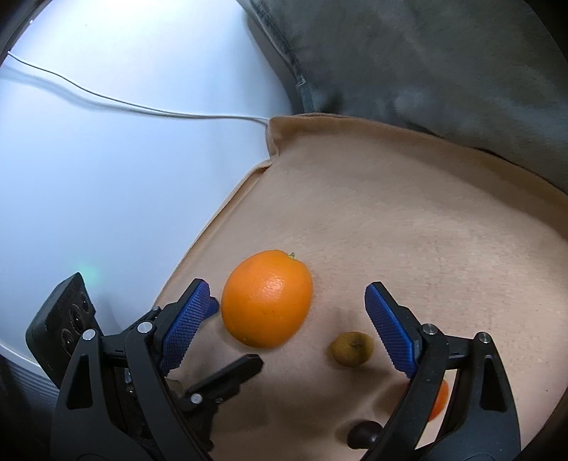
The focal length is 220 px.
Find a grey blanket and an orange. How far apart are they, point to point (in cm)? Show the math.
Grey blanket: at (421, 77), depth ≈ 11.4 cm
Orange: at (267, 295), depth ≈ 12.7 cm
Offset in the image plane ≈ 19.2 cm
Depth offset = 12.7 − 11.4 = 1.3 cm
Distance = √(offset in the image plane² + depth offset²) = √(19.2² + 1.3²) = 19.2 cm
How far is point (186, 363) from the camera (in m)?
0.19
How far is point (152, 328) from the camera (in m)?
0.07
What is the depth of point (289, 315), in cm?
12.9
